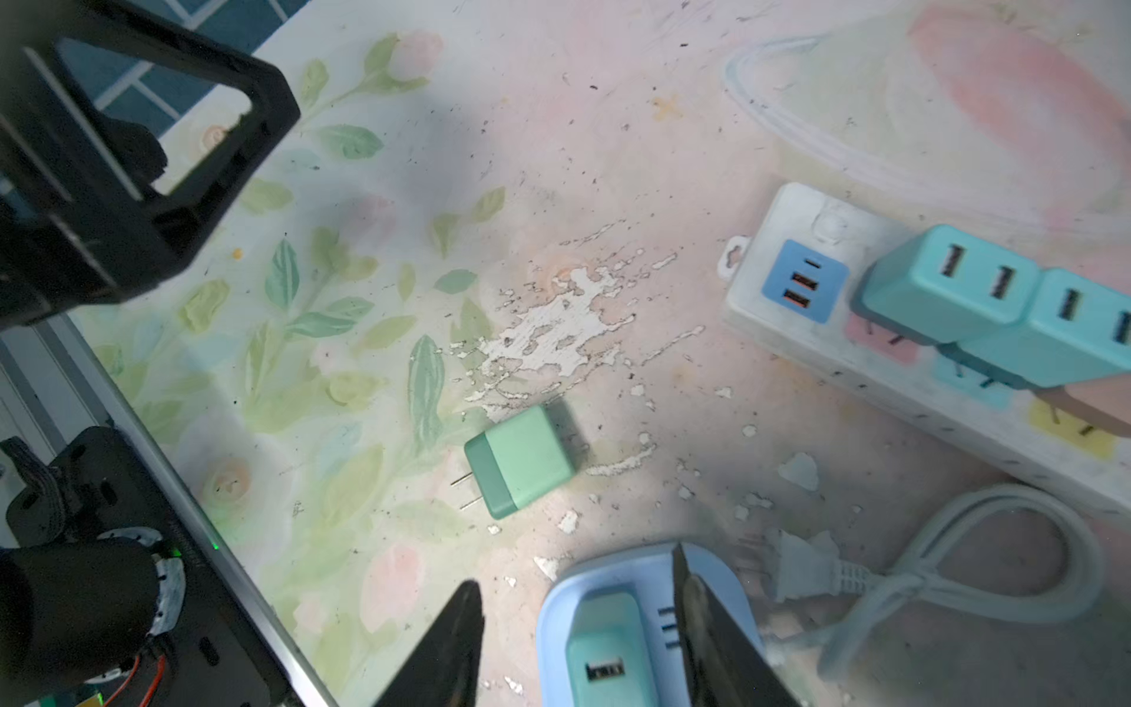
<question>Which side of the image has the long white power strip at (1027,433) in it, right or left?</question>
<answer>Right.</answer>
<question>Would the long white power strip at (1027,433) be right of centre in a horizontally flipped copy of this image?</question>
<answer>No.</answer>
